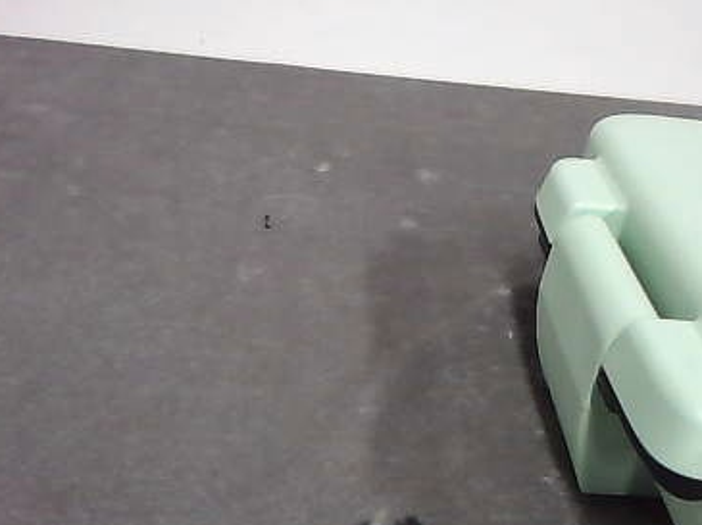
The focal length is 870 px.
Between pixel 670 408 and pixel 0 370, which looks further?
pixel 0 370

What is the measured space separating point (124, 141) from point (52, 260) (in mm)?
149

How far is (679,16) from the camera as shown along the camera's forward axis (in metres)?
0.693

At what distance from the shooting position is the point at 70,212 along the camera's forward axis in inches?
17.73

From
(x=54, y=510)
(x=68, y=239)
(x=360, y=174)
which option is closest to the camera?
(x=54, y=510)

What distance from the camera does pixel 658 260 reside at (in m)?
0.289

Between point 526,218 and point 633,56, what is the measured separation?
0.282 m

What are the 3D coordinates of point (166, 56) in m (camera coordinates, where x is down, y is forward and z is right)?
(-0.157, 0.697, -0.141)

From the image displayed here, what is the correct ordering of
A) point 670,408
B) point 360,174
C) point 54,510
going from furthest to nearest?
point 360,174
point 54,510
point 670,408

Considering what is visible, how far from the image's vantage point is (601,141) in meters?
0.368

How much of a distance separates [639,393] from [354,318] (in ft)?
0.556

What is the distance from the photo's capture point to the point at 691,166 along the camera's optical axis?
1.123ft

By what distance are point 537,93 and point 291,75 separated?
19.6 cm

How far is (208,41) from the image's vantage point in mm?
700

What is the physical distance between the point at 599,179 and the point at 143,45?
1.507ft

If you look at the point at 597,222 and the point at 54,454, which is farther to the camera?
the point at 597,222

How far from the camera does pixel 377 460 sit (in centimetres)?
30.6

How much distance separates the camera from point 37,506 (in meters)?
0.274

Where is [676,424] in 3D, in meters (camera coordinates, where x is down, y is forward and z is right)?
(0.042, 0.220, 0.084)

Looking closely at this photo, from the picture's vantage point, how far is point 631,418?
240mm

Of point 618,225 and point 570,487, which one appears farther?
point 618,225

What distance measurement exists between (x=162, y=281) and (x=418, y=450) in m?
0.152

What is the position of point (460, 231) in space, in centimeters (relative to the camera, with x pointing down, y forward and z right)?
(-1.7, 47.4, 6.0)
